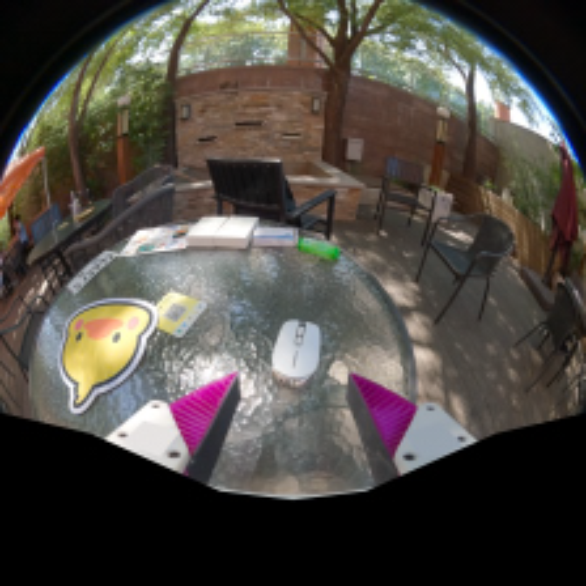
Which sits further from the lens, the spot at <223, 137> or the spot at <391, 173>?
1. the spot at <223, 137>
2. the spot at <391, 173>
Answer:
1
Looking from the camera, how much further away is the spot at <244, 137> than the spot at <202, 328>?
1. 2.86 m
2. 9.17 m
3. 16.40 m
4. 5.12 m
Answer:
1
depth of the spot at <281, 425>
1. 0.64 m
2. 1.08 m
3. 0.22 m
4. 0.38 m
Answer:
3
